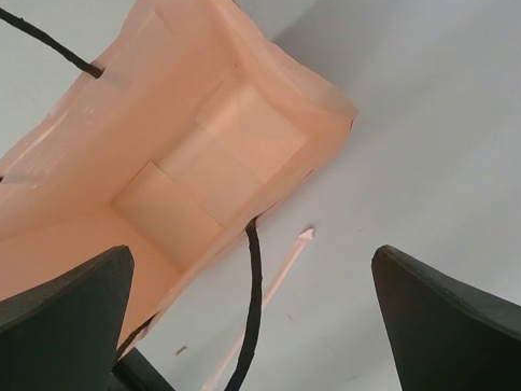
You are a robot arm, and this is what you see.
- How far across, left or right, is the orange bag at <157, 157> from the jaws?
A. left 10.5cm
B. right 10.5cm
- A. left 10.5cm
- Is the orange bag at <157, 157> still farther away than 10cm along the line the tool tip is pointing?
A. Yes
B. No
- A. Yes
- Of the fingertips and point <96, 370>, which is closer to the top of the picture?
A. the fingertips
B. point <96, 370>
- A. the fingertips
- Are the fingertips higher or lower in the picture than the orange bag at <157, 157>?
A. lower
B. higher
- A. lower
